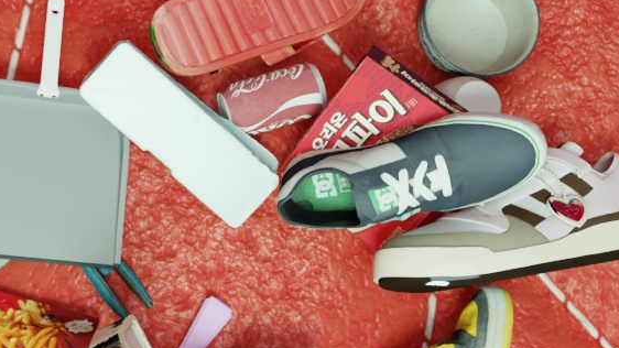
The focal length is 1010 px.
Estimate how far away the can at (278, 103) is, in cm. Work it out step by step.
Edges: (220, 113), (324, 82)
Actual span across the view ~ 10.5 cm
Span in the image = sqrt((324 - 220)**2 + (113 - 82)**2) = 109 px
Distance from the camera = focal length * actual span / span in the image = 1010 * 10.5 / 109 = 97.3 cm
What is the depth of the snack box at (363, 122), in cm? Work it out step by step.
Edges: (459, 104), (356, 236)
Actual span across the view ~ 15.5 cm
Span in the image = sqrt((459 - 356)**2 + (236 - 104)**2) = 167 px
Distance from the camera = focal length * actual span / span in the image = 1010 * 15.5 / 167 = 93.7 cm
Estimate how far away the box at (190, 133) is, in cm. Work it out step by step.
Edges: (101, 60), (264, 201)
Actual span across the view ~ 19.7 cm
Span in the image = sqrt((264 - 101)**2 + (201 - 60)**2) = 216 px
Distance from the camera = focal length * actual span / span in the image = 1010 * 19.7 / 216 = 92.1 cm
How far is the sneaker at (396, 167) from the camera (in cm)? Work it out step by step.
Edges: (277, 206), (545, 140)
Actual span across the view ~ 23.9 cm
Span in the image = sqrt((545 - 277)**2 + (206 - 140)**2) = 276 px
Distance from the camera = focal length * actual span / span in the image = 1010 * 23.9 / 276 = 87.5 cm
